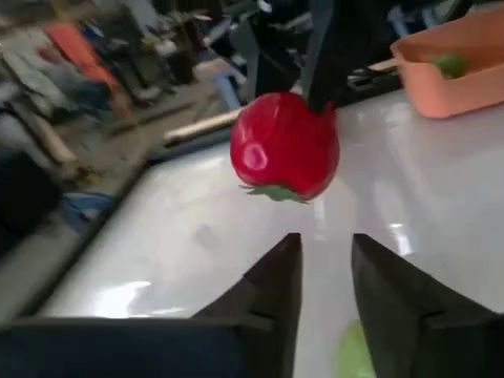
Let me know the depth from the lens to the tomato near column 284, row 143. 181 mm
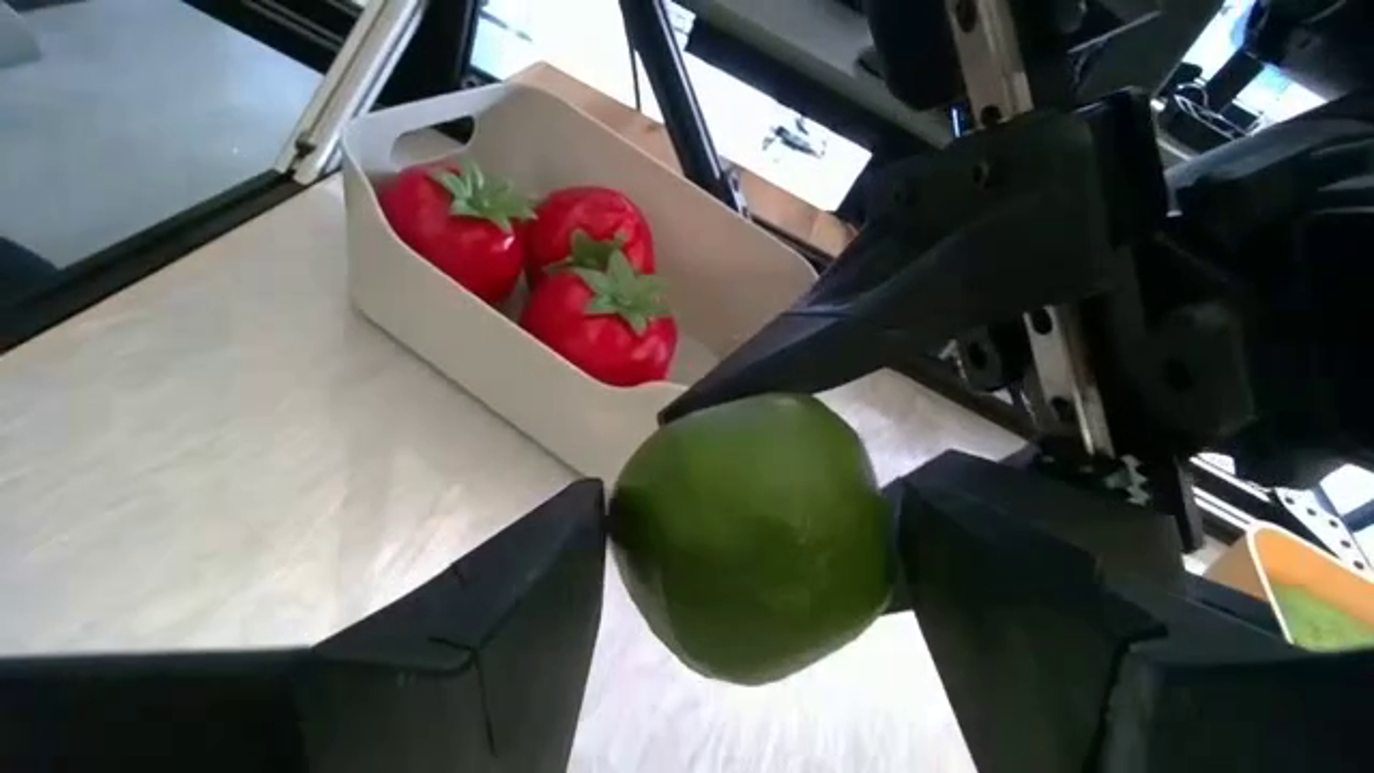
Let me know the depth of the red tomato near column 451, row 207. 301 mm
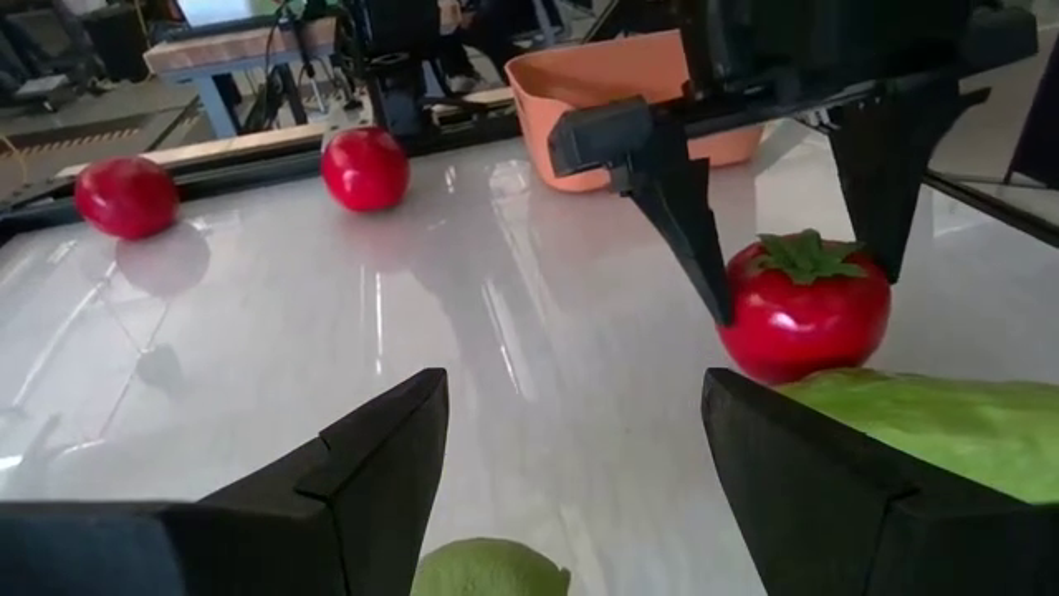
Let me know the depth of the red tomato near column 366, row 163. 407 mm
